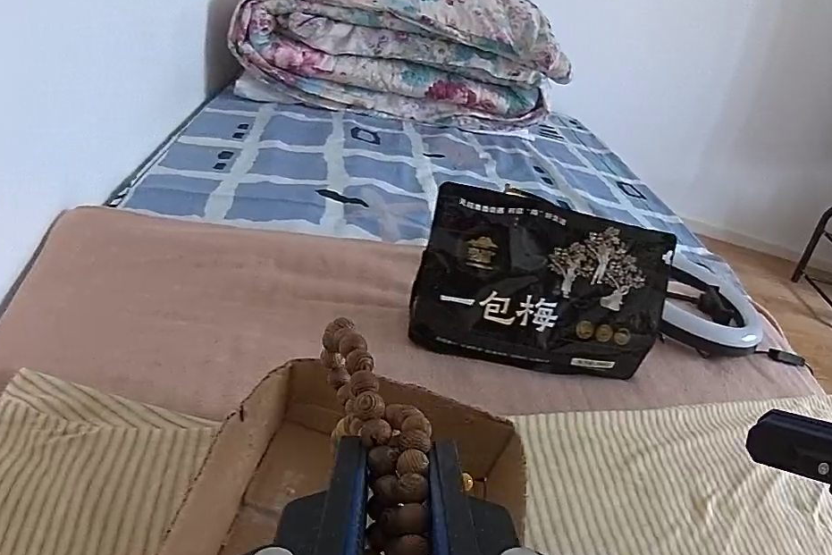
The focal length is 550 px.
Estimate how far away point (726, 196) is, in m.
1.81
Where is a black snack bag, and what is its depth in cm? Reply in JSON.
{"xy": [526, 281], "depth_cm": 48.0}
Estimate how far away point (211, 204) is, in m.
0.68
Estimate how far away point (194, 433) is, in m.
0.36
